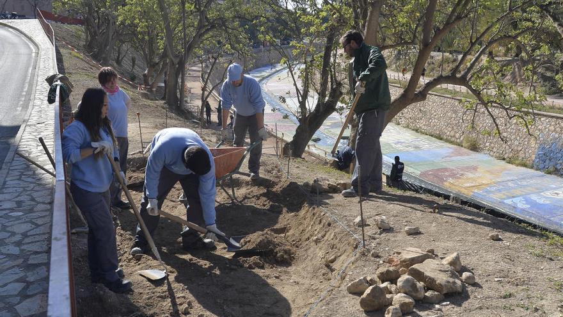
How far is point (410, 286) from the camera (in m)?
3.736
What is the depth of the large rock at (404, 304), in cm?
356.8
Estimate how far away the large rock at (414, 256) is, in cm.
421.1
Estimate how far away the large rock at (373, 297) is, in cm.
367.8
